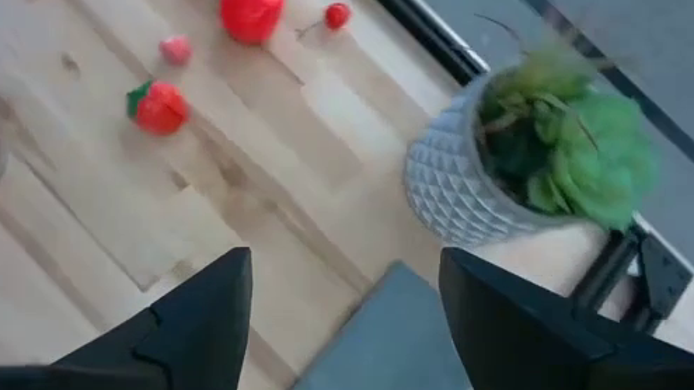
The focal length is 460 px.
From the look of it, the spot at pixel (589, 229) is 48.1 centimeters from the camera.
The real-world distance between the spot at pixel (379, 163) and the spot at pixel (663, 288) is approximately 30.1 centimeters.
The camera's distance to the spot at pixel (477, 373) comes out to 9.2 centimeters.
